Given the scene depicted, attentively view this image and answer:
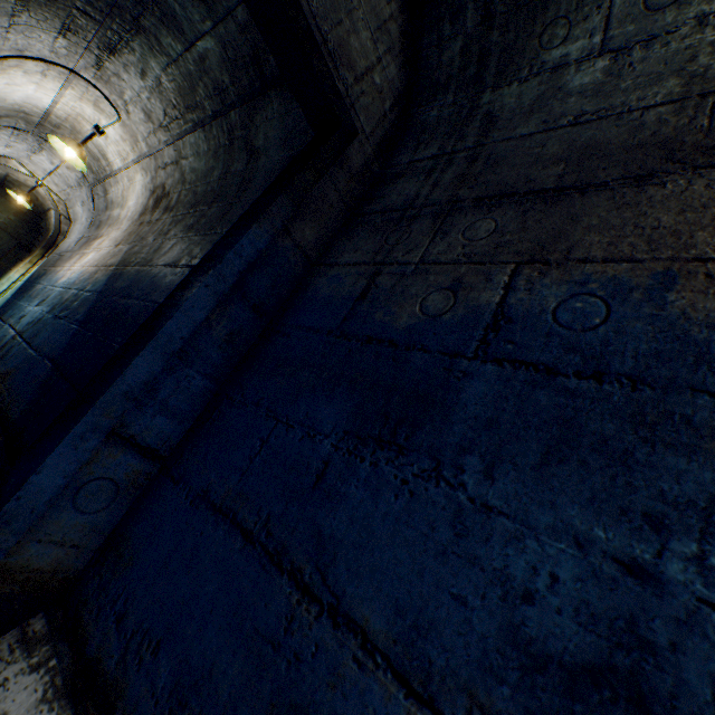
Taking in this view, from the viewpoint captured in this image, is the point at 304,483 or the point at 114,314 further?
the point at 114,314

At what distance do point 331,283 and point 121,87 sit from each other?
389 cm

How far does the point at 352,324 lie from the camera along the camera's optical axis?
1.20 m

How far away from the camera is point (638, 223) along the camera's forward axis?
2.95ft

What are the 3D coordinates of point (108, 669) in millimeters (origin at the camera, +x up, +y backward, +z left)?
(-744, -852, 592)

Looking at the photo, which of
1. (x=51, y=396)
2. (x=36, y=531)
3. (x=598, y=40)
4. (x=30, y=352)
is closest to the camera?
(x=36, y=531)

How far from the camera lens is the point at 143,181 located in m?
4.36

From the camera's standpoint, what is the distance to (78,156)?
161 inches

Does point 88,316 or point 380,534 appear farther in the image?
point 88,316

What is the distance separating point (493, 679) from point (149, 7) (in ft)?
13.2

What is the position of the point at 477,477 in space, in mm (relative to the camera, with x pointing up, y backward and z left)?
(-241, -718, -241)

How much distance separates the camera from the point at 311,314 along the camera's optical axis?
135 cm

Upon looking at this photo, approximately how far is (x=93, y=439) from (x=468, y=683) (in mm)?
1096

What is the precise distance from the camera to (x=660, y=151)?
1.01 metres

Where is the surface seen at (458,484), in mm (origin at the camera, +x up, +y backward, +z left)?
(-258, -728, -206)

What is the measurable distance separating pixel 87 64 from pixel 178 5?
1585 millimetres

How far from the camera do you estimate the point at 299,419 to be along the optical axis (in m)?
1.05

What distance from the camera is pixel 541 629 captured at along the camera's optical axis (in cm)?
54

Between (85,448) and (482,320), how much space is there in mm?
1178

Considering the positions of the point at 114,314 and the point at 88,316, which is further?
the point at 88,316

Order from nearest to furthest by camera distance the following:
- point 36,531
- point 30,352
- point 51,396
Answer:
1. point 36,531
2. point 51,396
3. point 30,352

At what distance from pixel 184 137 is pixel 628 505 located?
432 cm

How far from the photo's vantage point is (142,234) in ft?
12.2
